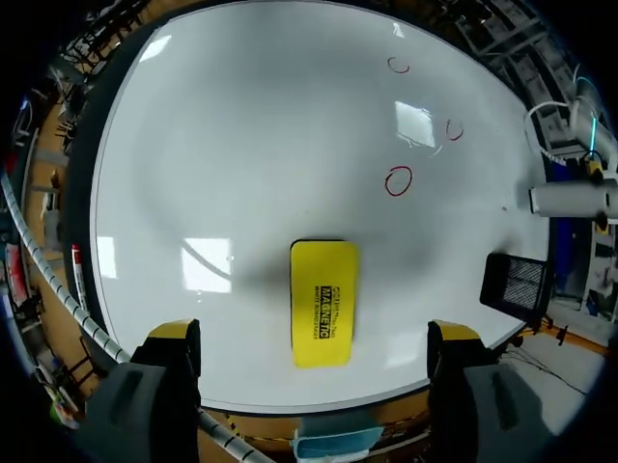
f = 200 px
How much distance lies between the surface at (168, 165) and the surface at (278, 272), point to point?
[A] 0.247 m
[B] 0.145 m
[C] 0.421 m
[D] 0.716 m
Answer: [B]
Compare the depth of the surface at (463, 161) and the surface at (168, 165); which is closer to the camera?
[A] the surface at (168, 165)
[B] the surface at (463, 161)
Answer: [A]
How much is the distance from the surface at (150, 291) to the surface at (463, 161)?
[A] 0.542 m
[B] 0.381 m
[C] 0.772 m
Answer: [B]
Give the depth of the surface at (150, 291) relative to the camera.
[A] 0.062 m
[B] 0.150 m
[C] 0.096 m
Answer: [B]
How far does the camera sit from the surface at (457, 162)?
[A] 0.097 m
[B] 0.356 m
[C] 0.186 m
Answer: [C]
